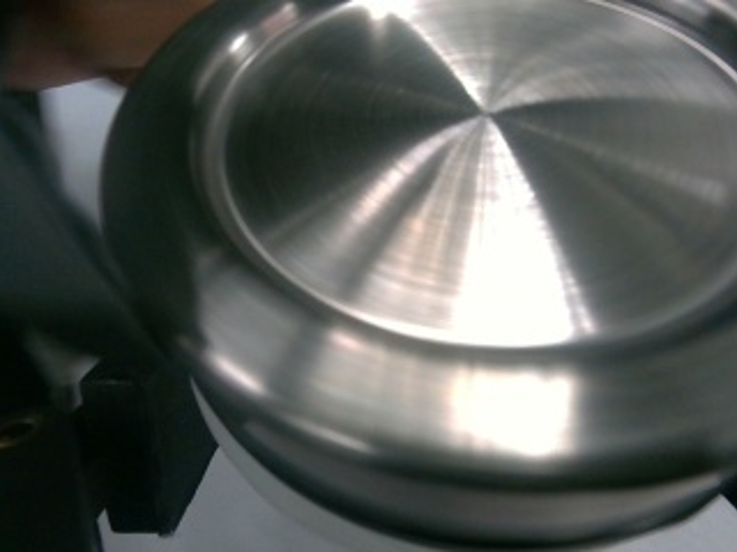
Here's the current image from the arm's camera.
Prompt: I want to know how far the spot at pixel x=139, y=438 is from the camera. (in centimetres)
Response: 7.1

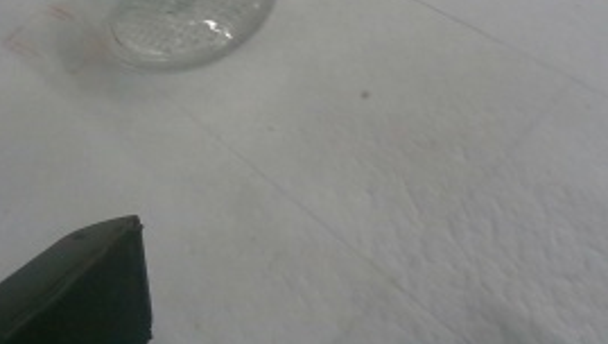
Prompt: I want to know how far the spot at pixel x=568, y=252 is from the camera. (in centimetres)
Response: 13.1

